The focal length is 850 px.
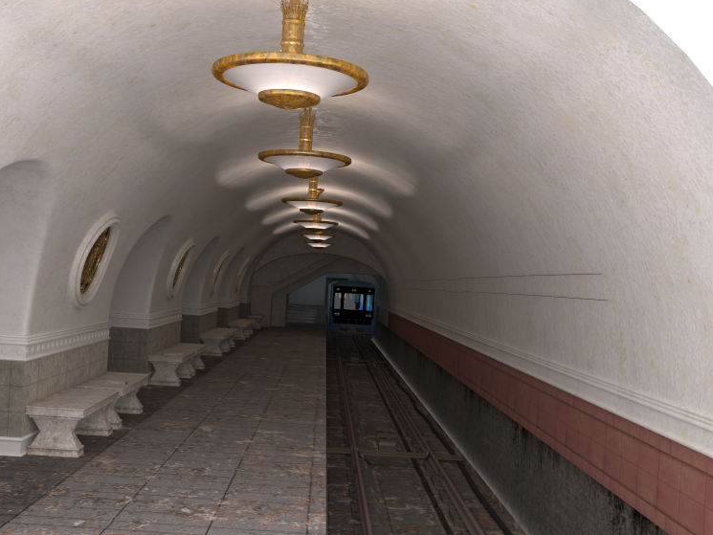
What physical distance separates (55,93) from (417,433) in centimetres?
1145

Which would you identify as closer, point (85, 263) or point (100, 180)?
point (100, 180)

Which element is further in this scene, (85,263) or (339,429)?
(339,429)

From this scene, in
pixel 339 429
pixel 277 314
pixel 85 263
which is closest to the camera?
pixel 85 263

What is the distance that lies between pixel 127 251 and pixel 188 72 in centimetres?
483

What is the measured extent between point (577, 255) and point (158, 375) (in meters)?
8.84

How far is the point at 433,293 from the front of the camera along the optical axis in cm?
1968

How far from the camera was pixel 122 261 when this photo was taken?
38.8ft

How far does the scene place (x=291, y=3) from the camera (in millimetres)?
5403

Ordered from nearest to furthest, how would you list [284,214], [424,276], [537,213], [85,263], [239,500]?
[239,500], [537,213], [85,263], [424,276], [284,214]

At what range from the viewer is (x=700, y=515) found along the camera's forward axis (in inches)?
225

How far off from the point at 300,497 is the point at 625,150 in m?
4.10

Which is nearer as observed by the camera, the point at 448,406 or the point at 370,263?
the point at 448,406

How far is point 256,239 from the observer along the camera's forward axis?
86.0 ft

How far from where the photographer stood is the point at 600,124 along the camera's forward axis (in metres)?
5.87

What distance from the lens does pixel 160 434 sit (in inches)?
400

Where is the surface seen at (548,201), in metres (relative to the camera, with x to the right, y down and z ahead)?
(1.80, -0.62, 8.06)

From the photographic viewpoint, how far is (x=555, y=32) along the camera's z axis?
524cm

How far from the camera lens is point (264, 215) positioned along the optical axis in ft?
72.3

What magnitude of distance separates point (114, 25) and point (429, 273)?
14.1m

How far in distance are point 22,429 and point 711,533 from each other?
253 inches

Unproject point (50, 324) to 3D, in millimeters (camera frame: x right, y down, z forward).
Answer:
(-3384, 634, 9214)

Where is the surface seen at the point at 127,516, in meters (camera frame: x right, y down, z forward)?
(-1.82, 1.98, 6.65)
